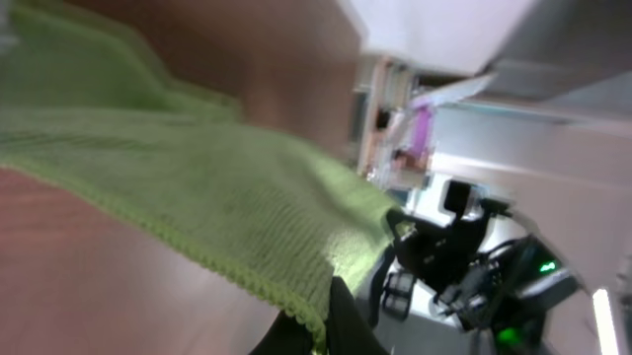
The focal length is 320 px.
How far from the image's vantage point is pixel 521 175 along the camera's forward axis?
306.5 cm

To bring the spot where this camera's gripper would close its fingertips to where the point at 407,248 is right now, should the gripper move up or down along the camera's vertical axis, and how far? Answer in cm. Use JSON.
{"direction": "down", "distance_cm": 4.0}

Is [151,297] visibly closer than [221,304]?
Yes

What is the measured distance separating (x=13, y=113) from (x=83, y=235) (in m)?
0.10

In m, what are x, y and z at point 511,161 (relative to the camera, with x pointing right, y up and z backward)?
(1.851, 0.166, -3.060)

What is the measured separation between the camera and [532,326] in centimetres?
34.2

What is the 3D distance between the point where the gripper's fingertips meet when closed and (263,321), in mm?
588

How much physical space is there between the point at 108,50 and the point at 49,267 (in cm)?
15.4

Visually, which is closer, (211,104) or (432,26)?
(211,104)

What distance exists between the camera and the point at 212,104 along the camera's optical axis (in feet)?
1.11

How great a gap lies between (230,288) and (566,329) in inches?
145.76

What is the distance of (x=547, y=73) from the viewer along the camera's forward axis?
130.6 centimetres

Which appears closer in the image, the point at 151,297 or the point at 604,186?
the point at 151,297

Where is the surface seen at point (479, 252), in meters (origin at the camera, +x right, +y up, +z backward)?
(0.163, -0.075, -0.322)

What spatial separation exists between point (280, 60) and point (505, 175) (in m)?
3.25

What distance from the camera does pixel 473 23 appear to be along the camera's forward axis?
29.68 inches

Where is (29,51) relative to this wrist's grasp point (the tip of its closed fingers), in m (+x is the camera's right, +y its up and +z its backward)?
(-0.162, 0.105, -0.084)

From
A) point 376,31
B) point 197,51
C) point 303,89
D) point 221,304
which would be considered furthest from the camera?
point 376,31

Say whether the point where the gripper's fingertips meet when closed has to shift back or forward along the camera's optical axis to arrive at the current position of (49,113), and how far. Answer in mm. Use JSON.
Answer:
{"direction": "forward", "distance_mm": 94}

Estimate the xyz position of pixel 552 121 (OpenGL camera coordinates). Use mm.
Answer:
(2083, 505, -2824)

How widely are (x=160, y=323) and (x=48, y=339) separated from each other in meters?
0.12

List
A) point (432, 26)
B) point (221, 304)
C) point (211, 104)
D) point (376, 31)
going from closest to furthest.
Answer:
point (211, 104)
point (221, 304)
point (432, 26)
point (376, 31)

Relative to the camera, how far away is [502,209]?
34.8 cm

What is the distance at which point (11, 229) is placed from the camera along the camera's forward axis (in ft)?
0.63

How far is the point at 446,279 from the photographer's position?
318 millimetres

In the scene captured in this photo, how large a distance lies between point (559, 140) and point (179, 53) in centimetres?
346.1

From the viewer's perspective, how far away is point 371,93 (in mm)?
1220
